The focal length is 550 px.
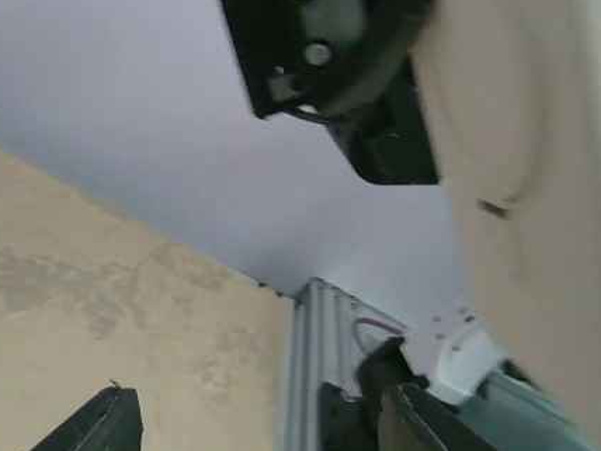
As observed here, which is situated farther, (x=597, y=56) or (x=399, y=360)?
(x=399, y=360)

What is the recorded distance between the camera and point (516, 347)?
0.129m

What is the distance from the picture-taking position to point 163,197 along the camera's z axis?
2.540ft

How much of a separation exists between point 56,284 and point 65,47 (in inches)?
12.95

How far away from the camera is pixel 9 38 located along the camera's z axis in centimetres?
67.9

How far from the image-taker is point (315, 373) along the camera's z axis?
0.666 meters

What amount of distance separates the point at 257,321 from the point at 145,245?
0.561ft

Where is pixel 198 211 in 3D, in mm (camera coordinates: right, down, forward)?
(-148, -20, 786)

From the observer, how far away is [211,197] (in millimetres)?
777

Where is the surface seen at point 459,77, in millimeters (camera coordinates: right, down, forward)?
(33, -31, 118)

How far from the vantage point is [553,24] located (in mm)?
80

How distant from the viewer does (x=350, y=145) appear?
30.6 centimetres

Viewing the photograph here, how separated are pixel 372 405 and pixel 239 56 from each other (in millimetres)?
399

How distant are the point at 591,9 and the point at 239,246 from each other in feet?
2.468

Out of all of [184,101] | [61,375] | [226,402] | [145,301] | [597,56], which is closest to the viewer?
[597,56]

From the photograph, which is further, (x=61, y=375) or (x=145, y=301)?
(x=145, y=301)

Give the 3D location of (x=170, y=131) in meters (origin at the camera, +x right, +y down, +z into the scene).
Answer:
(-0.177, -0.128, 0.734)

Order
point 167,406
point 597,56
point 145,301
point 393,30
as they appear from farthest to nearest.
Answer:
point 145,301 → point 167,406 → point 393,30 → point 597,56

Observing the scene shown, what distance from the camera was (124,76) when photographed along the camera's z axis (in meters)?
0.701

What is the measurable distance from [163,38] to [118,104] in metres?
0.108

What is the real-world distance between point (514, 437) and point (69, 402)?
24.55 inches

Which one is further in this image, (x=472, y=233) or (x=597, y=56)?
(x=472, y=233)

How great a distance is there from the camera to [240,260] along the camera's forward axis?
0.824 metres
